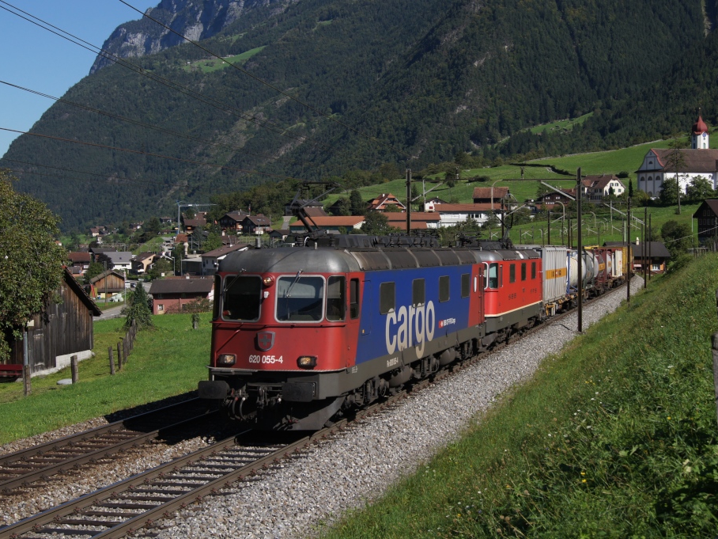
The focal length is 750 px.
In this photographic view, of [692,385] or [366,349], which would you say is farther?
[366,349]

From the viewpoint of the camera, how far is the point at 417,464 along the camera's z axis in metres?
12.0

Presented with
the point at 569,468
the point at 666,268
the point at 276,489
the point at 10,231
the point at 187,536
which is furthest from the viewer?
the point at 666,268

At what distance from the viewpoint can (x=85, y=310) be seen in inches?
1435

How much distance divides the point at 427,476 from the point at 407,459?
5.64 feet

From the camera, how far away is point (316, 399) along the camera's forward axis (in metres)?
13.2

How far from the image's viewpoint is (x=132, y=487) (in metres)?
11.1

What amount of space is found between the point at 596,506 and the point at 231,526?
16.2 feet

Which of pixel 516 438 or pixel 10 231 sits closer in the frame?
pixel 516 438

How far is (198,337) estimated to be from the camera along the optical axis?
39.0 meters

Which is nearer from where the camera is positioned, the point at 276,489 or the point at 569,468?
the point at 569,468

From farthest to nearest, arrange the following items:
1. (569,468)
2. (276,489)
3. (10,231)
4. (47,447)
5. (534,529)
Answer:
(10,231) > (47,447) > (276,489) > (569,468) > (534,529)

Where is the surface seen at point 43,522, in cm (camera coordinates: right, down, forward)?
(-403, 323, 970)

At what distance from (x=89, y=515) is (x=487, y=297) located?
15645 mm

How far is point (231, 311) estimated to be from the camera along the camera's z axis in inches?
556

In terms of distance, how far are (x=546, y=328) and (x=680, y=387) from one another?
23.7 metres

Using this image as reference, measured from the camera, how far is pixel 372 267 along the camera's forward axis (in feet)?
48.8

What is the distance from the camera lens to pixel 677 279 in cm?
3740

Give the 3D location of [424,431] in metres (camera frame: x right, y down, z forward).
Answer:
(1.22, 3.03, 14.04)

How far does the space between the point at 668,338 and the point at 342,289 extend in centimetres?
589

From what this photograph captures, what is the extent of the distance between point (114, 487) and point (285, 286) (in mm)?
4575

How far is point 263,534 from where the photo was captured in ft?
30.4

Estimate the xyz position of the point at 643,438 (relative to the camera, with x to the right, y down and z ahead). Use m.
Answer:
(2.84, 1.68, 7.44)
